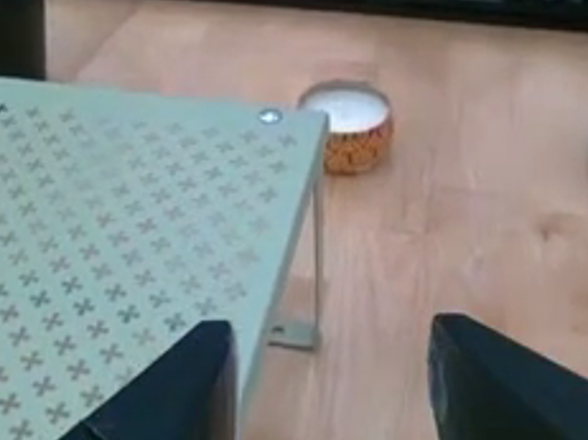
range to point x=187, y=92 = 58.1 cm
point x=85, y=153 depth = 32.5 cm
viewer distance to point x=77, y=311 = 26.7 cm
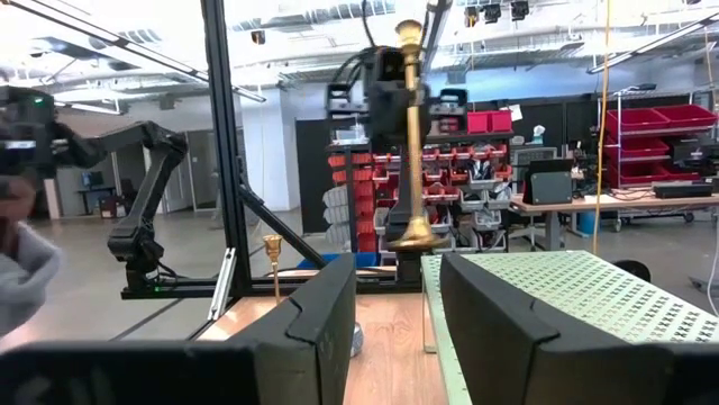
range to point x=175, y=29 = 386.9 cm
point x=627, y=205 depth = 216.0 cm
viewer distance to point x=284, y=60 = 469.4 cm
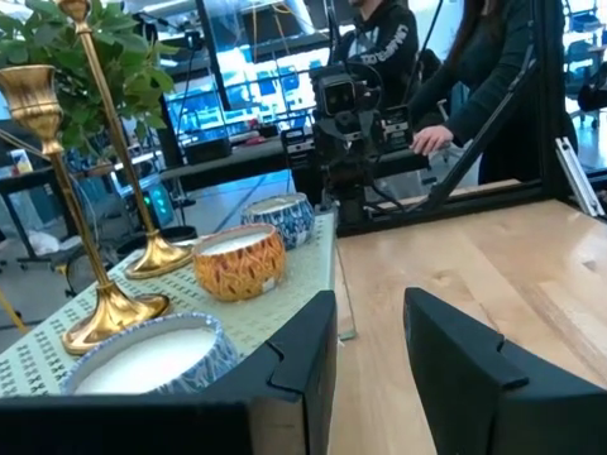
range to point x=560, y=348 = 34.2 cm
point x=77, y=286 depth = 249.6 cm
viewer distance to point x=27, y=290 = 366.3 cm
